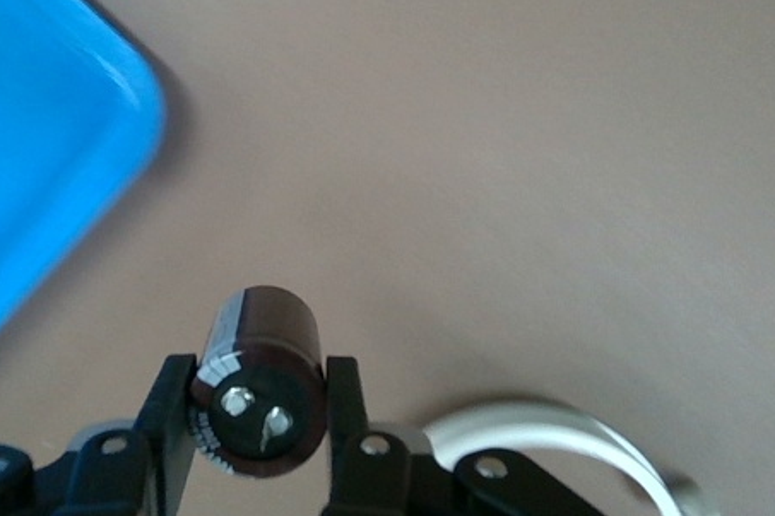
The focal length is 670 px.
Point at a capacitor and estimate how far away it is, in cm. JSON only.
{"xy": [259, 387], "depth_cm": 14.0}
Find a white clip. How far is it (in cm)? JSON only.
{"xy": [519, 426], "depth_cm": 31.4}
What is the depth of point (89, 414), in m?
0.344
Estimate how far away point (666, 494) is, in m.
0.315
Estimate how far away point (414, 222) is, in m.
0.323
